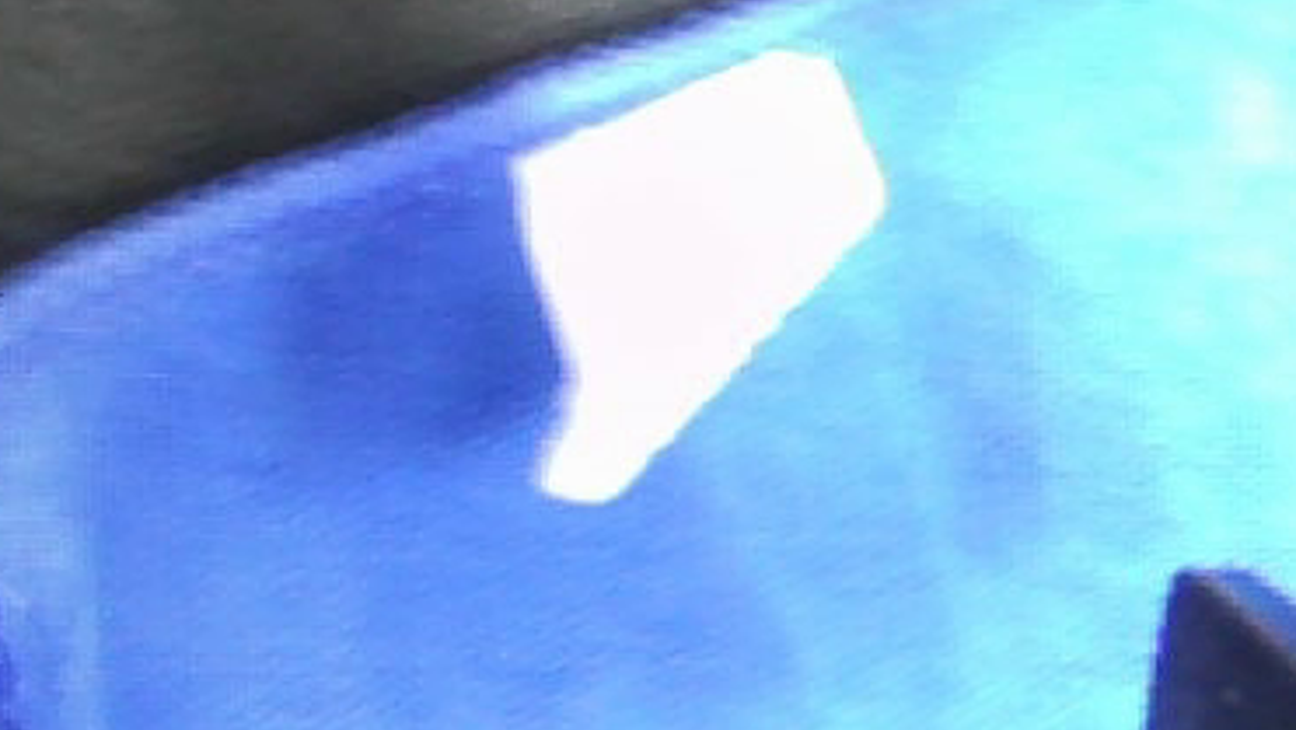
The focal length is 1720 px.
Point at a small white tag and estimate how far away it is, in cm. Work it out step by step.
Position in the image: (689, 267)
Edge pixels: (554, 332), (886, 193)
Span in pixels = sqrt((886 - 554)^2 + (332 - 193)^2) = 360 px
Physical span ≈ 3.0 cm
Distance = focal length * physical span / span in pixels = 1720 * 3.0 / 360 = 14.3 cm
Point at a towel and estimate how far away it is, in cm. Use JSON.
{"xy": [1248, 179], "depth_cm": 15.1}
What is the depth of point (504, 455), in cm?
13.2
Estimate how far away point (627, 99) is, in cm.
13.3
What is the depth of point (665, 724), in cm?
13.7
